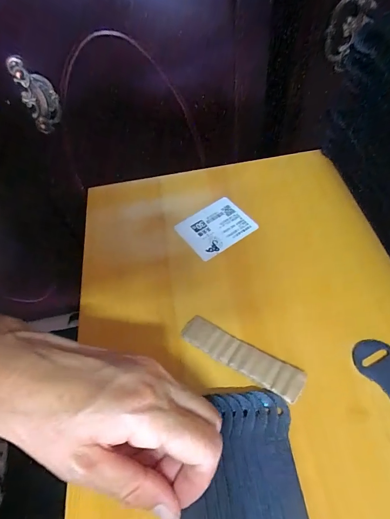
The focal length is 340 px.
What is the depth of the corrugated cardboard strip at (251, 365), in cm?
23.2
